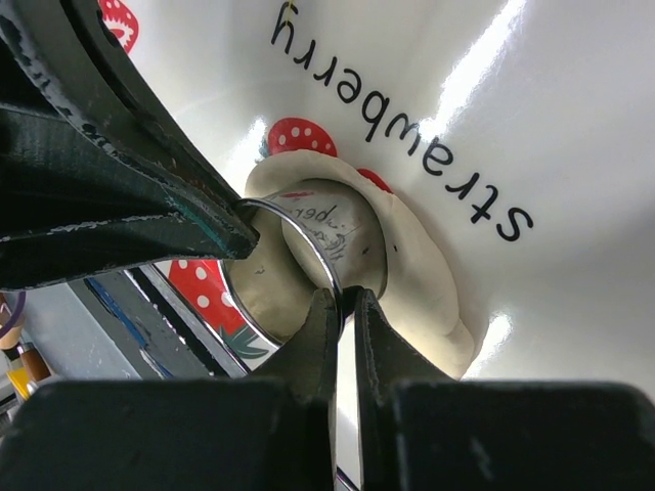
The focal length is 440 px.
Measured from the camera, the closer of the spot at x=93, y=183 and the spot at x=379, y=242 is the spot at x=93, y=183.
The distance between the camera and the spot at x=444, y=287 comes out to 0.140 m.
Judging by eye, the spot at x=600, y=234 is 0.108 m from the camera.
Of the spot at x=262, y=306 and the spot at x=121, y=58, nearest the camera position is the spot at x=121, y=58.
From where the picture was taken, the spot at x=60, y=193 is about 0.116 m away.
